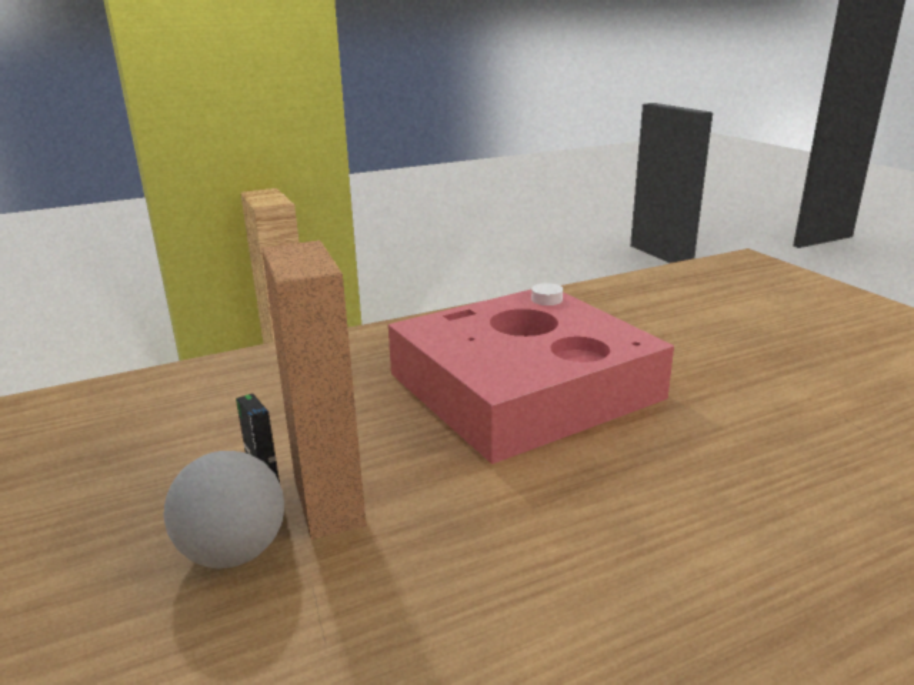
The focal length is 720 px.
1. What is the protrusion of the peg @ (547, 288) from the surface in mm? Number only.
9
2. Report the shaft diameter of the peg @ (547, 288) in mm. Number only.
24
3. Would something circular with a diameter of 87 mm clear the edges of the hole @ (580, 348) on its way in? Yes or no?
no
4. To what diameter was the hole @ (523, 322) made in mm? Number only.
50
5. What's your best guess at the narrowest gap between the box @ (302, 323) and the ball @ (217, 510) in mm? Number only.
10
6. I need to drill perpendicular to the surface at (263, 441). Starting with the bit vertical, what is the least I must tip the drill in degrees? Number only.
89
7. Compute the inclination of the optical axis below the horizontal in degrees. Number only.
25
